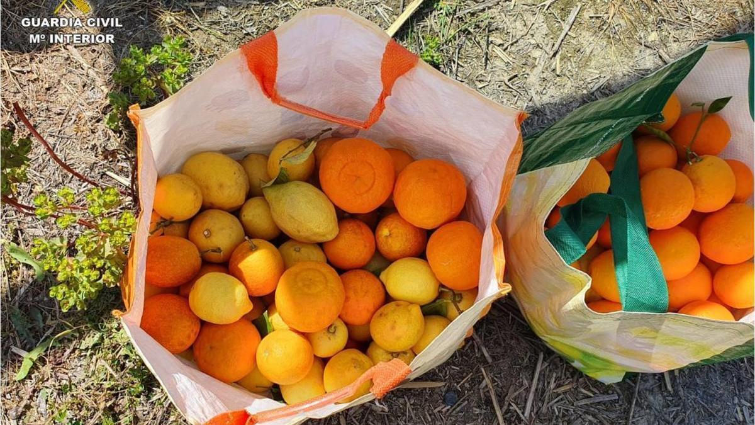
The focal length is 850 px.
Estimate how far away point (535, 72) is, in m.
1.233
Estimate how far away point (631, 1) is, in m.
1.263
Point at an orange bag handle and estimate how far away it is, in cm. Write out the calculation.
Position in the image: (268, 75)
Edges: (250, 70), (392, 84)
Size in pixels = sqrt((392 - 250)^2 + (84 - 70)^2) = 143 px
Physical size ≈ 14.9 cm
Distance from the camera = focal length * physical size / size in pixels = 850 * 14.9 / 143 = 88.6 cm
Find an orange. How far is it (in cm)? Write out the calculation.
Position in the image: (357, 175)
Edges: (331, 146), (382, 203)
Size in pixels = sqrt((382 - 331)^2 + (203 - 146)^2) = 76 px
Physical size ≈ 8.3 cm
Distance from the camera = focal length * physical size / size in pixels = 850 * 8.3 / 76 = 92.8 cm
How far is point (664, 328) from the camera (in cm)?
86.6
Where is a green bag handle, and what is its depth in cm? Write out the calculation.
Position in the image: (622, 236)
Edges: (623, 139), (645, 311)
Size in pixels = sqrt((645 - 623)^2 + (311 - 139)^2) = 173 px
Physical size ≈ 17.9 cm
Distance from the camera = focal length * physical size / size in pixels = 850 * 17.9 / 173 = 87.9 cm
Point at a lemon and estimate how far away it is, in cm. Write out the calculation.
Position in the image: (302, 211)
Edges: (265, 187), (336, 234)
Size in pixels = sqrt((336 - 265)^2 + (234 - 187)^2) = 85 px
Physical size ≈ 9.2 cm
Distance from the camera = focal length * physical size / size in pixels = 850 * 9.2 / 85 = 92.0 cm
